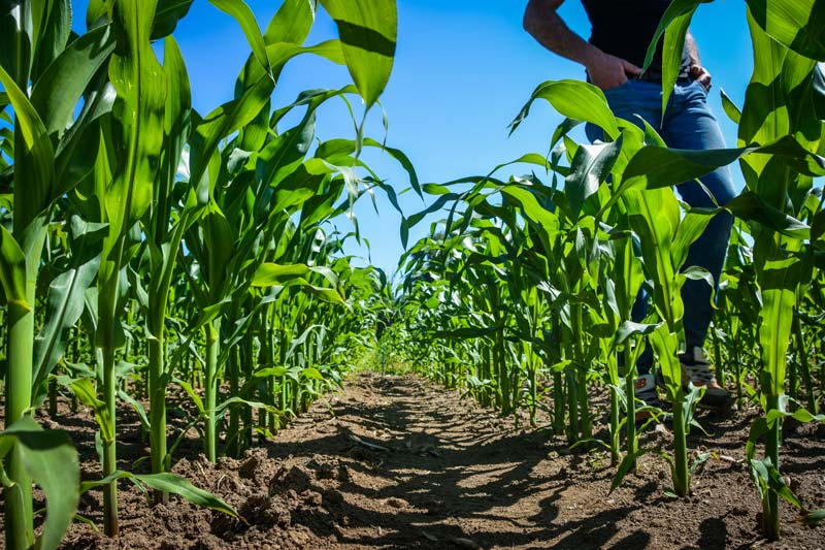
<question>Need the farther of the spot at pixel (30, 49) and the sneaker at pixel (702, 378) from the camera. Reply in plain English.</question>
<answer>My answer is the sneaker at pixel (702, 378).</answer>
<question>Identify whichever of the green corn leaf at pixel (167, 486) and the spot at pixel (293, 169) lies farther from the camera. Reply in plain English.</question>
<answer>I think the spot at pixel (293, 169).</answer>
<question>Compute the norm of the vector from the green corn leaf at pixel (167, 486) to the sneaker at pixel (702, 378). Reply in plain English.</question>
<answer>Close to 65.5 in.</answer>
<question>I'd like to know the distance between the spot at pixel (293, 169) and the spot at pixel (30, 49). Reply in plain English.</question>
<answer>About 22.4 in.</answer>
